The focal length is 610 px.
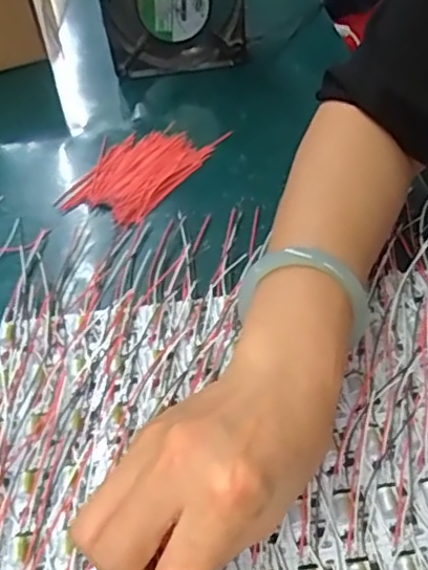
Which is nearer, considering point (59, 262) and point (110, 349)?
point (110, 349)

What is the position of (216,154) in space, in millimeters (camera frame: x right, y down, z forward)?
(3, -101, 502)

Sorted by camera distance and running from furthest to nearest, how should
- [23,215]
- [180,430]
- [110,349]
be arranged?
[23,215] → [110,349] → [180,430]

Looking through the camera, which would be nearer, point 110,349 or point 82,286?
point 110,349

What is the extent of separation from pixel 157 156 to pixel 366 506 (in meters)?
0.316

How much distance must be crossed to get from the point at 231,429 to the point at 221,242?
21.3cm

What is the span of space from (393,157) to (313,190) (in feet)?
0.169

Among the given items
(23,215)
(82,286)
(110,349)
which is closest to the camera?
(110,349)

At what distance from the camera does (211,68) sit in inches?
23.17

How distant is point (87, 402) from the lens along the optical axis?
0.340 m

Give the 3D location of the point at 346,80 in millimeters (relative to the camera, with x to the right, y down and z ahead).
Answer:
(80, -120, 377)

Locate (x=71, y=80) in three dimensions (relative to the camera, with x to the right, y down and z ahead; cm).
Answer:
(-12.4, -17.8, 57.7)

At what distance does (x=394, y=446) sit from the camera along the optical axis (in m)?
0.305

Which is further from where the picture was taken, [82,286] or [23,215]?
[23,215]

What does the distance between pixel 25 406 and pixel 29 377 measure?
0.019 meters

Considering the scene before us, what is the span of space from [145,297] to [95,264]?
4.9cm

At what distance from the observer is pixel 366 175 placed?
0.363 m

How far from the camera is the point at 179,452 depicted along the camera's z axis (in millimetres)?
222

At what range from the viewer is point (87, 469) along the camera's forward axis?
0.313m

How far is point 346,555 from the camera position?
0.888 ft

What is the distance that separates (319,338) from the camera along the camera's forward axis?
0.937 ft

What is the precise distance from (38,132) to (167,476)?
41.4 centimetres

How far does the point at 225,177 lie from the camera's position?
48.0 cm
